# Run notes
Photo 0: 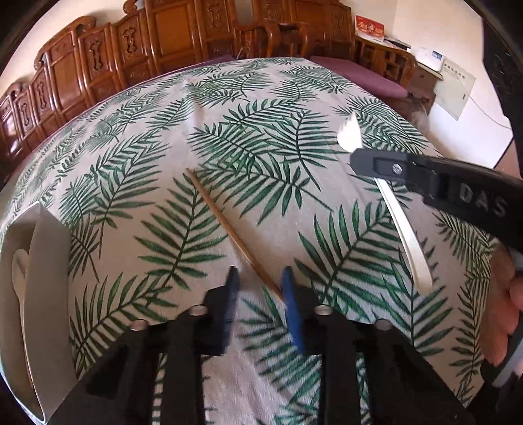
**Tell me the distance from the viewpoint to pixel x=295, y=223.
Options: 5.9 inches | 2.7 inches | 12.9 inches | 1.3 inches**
5.9 inches

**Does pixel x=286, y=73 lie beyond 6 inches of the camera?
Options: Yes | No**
Yes

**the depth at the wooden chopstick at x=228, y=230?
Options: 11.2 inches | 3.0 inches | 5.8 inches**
5.8 inches

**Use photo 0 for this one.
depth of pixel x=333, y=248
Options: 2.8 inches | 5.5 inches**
5.5 inches

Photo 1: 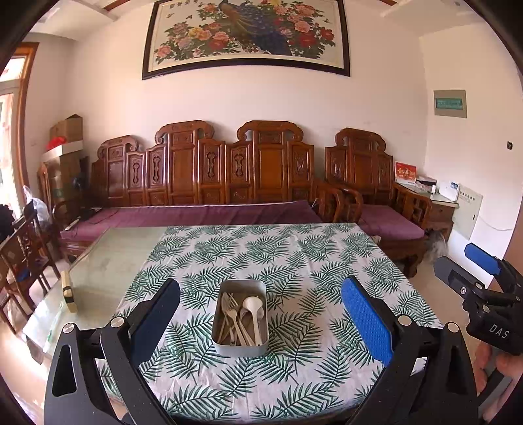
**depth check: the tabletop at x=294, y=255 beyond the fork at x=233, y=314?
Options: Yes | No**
Yes

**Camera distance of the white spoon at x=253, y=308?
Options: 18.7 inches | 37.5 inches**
18.7 inches

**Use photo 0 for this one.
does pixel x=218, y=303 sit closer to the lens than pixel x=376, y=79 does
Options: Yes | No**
Yes

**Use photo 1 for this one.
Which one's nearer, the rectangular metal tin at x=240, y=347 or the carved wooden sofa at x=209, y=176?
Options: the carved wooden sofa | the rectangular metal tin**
the rectangular metal tin

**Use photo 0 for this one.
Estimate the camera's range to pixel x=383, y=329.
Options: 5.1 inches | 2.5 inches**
2.5 inches

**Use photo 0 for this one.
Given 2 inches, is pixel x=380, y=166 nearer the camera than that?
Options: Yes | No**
No

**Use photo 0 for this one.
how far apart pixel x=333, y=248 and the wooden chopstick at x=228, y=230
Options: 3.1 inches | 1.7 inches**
3.1 inches

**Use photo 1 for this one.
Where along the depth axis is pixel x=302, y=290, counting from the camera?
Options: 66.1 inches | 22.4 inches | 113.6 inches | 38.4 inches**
22.4 inches

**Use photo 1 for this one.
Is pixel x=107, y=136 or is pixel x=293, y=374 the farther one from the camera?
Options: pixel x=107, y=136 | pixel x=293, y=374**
pixel x=107, y=136

